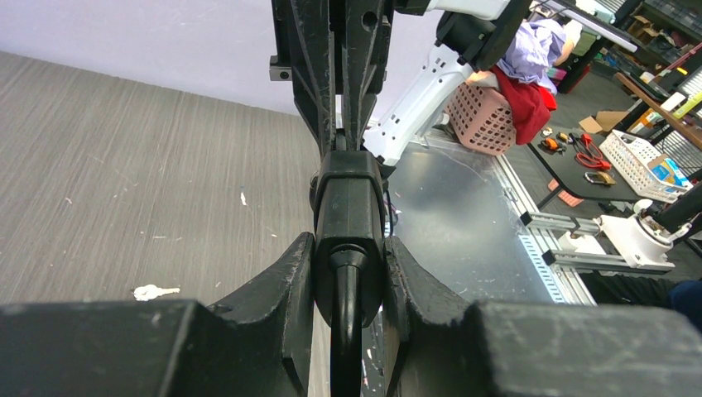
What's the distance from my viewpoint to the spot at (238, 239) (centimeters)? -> approx. 57.0cm
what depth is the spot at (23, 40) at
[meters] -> approx. 0.667m
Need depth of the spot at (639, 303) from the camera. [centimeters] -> approx. 96.2cm
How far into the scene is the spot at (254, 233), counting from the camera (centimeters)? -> approx. 58.9cm
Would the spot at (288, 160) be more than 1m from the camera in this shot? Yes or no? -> no
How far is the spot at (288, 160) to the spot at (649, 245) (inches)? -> approx. 35.0in
